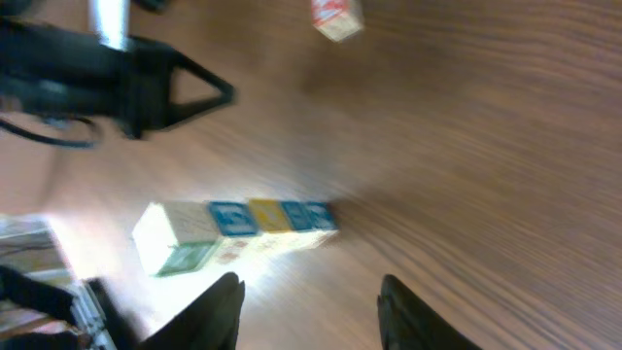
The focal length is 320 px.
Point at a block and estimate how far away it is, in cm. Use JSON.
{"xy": [176, 234], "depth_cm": 16.3}
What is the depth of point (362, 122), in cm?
27.1
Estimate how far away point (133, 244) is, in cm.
47.1
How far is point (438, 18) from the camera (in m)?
0.24
